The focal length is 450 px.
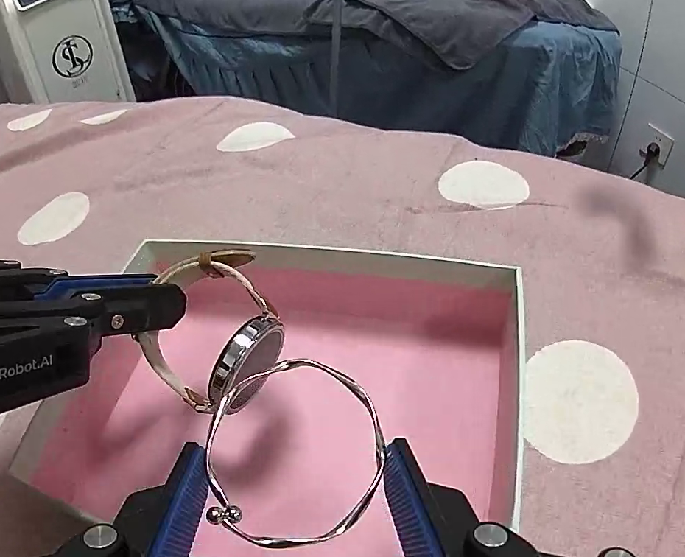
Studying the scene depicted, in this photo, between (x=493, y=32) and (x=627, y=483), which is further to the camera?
(x=493, y=32)

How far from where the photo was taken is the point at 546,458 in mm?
177

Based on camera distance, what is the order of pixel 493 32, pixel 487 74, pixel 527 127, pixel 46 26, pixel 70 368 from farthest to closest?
pixel 46 26
pixel 527 127
pixel 487 74
pixel 493 32
pixel 70 368

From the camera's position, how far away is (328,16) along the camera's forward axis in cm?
75.5

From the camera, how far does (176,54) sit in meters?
1.328

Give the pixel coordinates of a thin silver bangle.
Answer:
(300,450)

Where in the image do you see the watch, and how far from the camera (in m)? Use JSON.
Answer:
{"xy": [252, 354], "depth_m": 0.153}

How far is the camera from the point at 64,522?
6.48 inches

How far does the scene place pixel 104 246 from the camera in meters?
0.299

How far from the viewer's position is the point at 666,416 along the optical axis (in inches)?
6.99

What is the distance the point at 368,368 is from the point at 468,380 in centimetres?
5.0

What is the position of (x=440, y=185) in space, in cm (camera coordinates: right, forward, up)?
(7.3, 32.6, 7.0)

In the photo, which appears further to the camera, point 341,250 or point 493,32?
point 493,32

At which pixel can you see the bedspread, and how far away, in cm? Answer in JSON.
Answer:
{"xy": [668, 295], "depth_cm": 22.6}

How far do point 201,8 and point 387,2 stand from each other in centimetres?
75.8

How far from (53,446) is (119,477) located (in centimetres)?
3.7

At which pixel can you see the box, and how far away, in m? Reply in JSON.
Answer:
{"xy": [517, 354], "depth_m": 0.167}

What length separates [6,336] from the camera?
0.269ft

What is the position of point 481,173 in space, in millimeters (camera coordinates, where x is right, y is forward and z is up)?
(108, 335, 83)

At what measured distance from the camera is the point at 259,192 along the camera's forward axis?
326mm

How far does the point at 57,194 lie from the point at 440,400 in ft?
1.206
